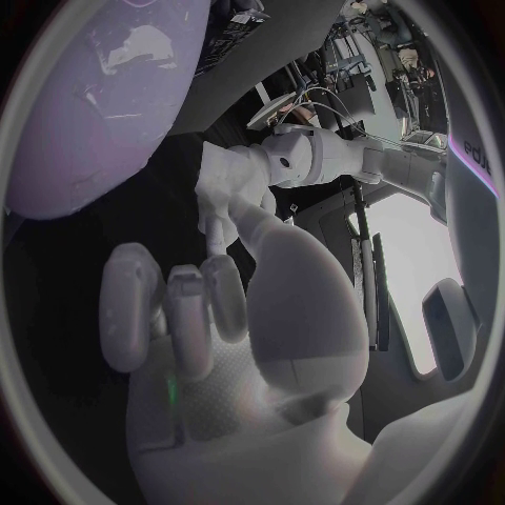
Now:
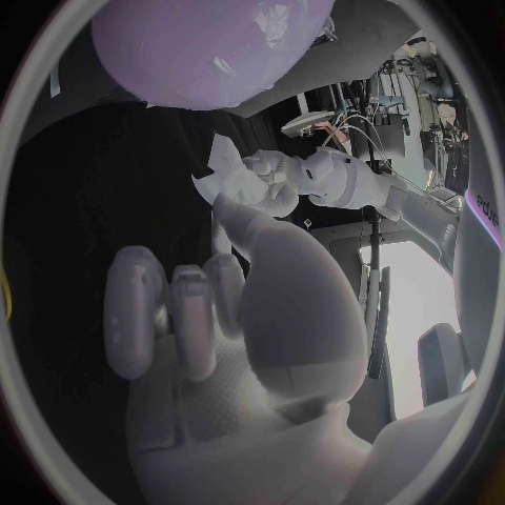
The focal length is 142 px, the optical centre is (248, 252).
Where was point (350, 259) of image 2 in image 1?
[339, 231]
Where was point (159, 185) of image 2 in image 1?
[134, 228]
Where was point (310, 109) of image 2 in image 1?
[272, 97]
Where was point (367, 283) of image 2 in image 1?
[360, 255]
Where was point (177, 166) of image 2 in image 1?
[148, 202]
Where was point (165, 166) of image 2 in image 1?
[136, 207]
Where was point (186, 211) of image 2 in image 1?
[166, 243]
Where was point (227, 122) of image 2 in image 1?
[191, 138]
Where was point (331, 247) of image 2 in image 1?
[321, 224]
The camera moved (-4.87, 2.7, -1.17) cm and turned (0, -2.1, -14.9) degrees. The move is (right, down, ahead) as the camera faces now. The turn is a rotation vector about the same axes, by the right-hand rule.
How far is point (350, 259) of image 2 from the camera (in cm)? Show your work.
Same point in image 1: (339, 231)
Lens distortion: too large to triangulate
Estimated depth ≈ 196.7 cm
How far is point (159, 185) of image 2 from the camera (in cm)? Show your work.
Same point in image 1: (134, 228)
Lens distortion: too large to triangulate
Estimated depth ≈ 50.3 cm
